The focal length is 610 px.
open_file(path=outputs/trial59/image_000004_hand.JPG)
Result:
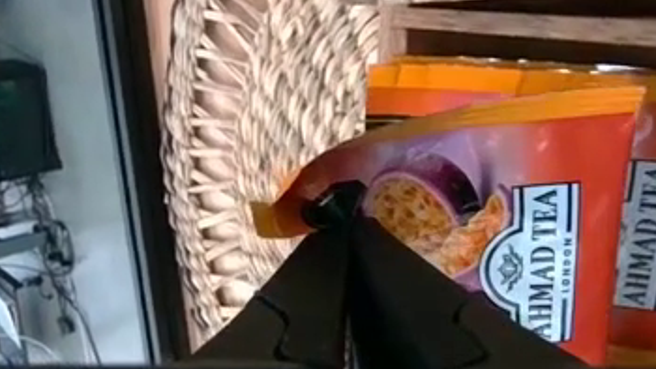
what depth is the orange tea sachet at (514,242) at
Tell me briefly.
The depth is 0.110 meters.
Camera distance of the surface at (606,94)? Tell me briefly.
0.106 meters, roughly.
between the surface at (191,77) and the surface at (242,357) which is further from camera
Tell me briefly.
I'd go with the surface at (191,77).
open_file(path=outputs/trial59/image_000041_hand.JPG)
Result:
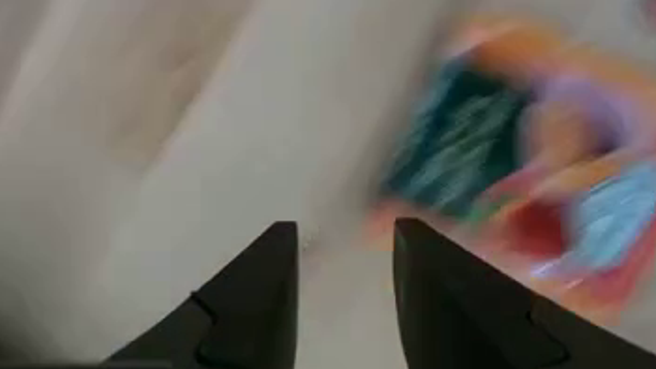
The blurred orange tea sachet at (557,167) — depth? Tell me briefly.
Approximately 0.165 meters.
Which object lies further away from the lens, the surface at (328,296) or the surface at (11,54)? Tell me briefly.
I think the surface at (328,296).
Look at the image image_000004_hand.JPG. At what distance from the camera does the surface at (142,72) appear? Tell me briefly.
It's roughly 0.305 meters from the lens.
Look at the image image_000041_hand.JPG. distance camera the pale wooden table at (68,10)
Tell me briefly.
I'd say 0.149 meters.
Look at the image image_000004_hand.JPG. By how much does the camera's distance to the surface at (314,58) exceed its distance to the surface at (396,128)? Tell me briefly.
Approximately 0.120 meters.
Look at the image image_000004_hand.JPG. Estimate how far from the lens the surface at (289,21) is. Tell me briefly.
The surface at (289,21) sits about 0.226 meters away.
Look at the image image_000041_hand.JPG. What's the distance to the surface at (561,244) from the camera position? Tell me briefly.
Estimated at 0.175 meters.
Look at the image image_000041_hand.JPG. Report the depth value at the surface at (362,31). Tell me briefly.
Around 0.150 meters.
